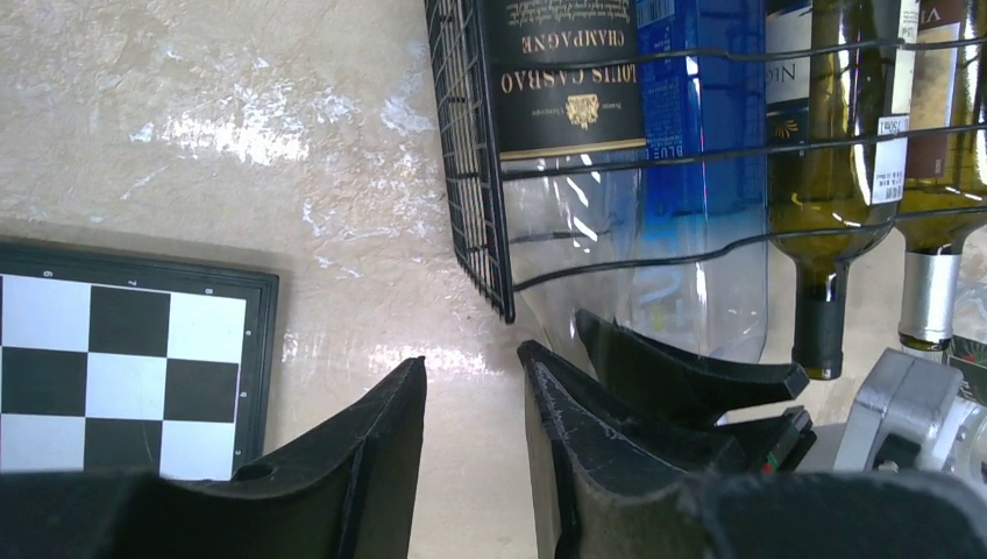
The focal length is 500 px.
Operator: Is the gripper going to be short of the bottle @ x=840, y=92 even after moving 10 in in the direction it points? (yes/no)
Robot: no
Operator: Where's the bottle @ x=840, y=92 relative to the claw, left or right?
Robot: right
